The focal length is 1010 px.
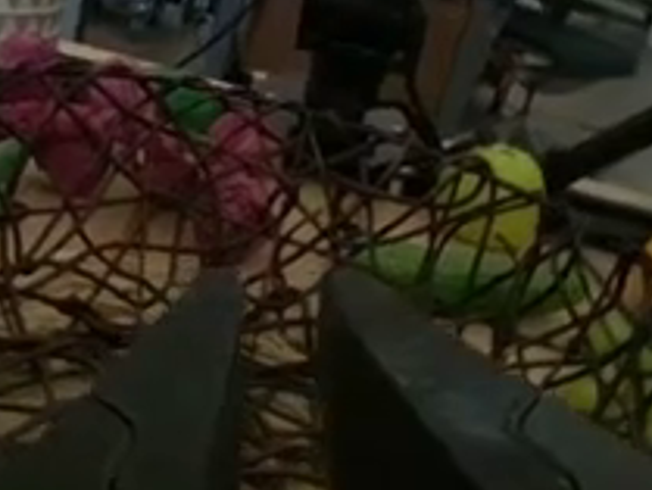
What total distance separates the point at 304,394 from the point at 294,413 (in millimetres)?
16

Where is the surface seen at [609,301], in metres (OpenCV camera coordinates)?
(0.102, 0.019, 0.387)

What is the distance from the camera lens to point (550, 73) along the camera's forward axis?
12.074 ft

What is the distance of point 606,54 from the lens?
12.092ft

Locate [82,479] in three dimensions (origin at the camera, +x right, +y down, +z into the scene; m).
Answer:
(-0.015, 0.014, 0.063)

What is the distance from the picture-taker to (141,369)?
8.0cm

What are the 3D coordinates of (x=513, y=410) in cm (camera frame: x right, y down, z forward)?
(1.3, 1.2, 7.7)

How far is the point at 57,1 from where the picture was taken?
2.110 ft

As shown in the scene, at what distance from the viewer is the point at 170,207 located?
1.926 ft

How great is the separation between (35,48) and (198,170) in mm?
141

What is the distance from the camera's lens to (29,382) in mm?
390

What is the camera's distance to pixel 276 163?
1.881ft

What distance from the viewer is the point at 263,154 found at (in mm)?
581

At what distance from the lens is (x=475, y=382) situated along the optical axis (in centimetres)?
8.1
